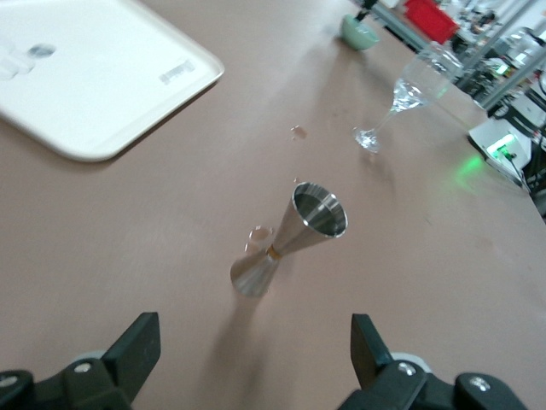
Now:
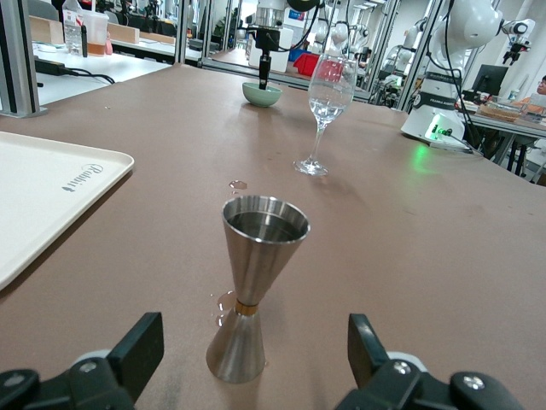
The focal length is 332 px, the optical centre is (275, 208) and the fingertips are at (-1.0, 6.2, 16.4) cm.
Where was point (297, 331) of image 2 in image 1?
[297, 279]
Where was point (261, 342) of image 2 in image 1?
[272, 277]
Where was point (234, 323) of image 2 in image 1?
[261, 258]
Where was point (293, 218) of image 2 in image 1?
[339, 218]
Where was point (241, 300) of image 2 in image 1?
[275, 248]
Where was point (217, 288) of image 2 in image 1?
[254, 221]
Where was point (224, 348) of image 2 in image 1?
[246, 270]
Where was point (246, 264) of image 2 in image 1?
[293, 234]
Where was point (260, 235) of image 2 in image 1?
[309, 216]
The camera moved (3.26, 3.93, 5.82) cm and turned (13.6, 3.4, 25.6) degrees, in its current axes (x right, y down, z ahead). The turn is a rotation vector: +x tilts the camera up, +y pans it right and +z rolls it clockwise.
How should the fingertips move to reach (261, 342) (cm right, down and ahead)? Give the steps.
In image 1: (272, 277)
Lens distortion: small
Corrected for the turn = (272, 277) rotated by (-13.6, -3.4, -25.6) degrees = (303, 361)
Shift in x = 303 - 261 = 42 px
Pixels from centre = 303 - 275 = 28 px
Depth = (focal length * move right - pixels from centre * move ahead) / shift = (332 * 3.26 - 28 * 5.82) / 42 = (1082.32 - 162.96) / 42 = 919.36 / 42 = 21.9 cm
Right of the camera = (x - centre x) * depth / focal length = (261 - 275) * 21.9 / 332 = -0.9 cm
Down from the camera = (y - centre y) * depth / focal length = (342 - 208) * 21.9 / 332 = 8.8 cm
From the fingertips = (right, down, depth) - fingertips = (-0.9, 8.8, 21.9) - (-1.0, 6.2, 16.4) = (0.1, 2.6, 5.5) cm
Between the fingers? no
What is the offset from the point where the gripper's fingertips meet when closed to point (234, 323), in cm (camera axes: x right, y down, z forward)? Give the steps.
In image 1: (261, 258)
Lens distortion: small
Corrected for the turn = (261, 258) rotated by (-13.6, -3.4, -25.6) degrees = (283, 347)
Shift in x = 283 - 234 = 49 px
Pixels from centre = 283 - 275 = 8 px
Depth = (focal length * move right - pixels from centre * move ahead) / shift = (332 * 3.26 - 8 * 5.82) / 49 = (1082.32 - 46.56) / 49 = 1035.76 / 49 = 21.1 cm
Right of the camera = (x - centre x) * depth / focal length = (234 - 275) * 21.1 / 332 = -2.6 cm
Down from the camera = (y - centre y) * depth / focal length = (323 - 208) * 21.1 / 332 = 7.3 cm
From the fingertips = (right, down, depth) - fingertips = (-2.6, 7.3, 21.1) - (-1.0, 6.2, 16.4) = (-1.6, 1.1, 4.7) cm
Between the fingers? no
